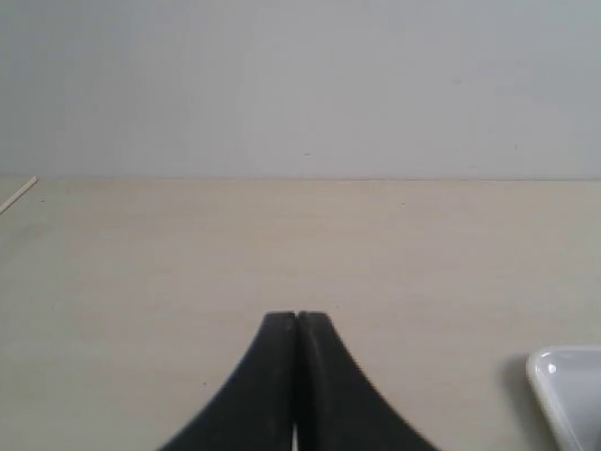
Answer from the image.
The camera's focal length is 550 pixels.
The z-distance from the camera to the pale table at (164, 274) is 20.2in.
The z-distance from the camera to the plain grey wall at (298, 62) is 23.5in.
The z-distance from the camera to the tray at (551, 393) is 14.8in.
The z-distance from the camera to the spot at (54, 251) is 21.7in.
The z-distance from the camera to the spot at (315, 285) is 19.4in.
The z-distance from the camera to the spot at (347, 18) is 22.5in.
